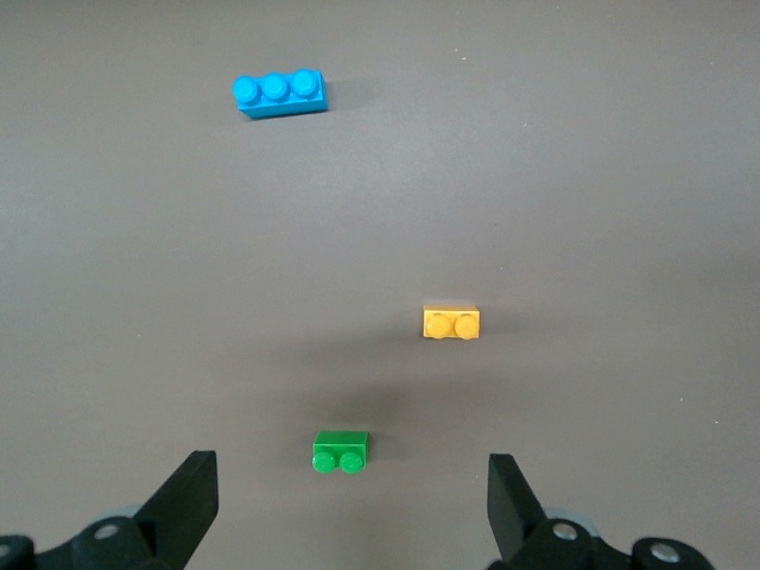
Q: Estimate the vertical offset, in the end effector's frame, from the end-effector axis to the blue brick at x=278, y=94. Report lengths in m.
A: up 0.239
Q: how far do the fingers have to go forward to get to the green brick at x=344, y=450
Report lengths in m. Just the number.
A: 0.367
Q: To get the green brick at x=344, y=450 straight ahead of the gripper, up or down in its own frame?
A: down
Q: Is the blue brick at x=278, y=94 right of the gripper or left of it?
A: left
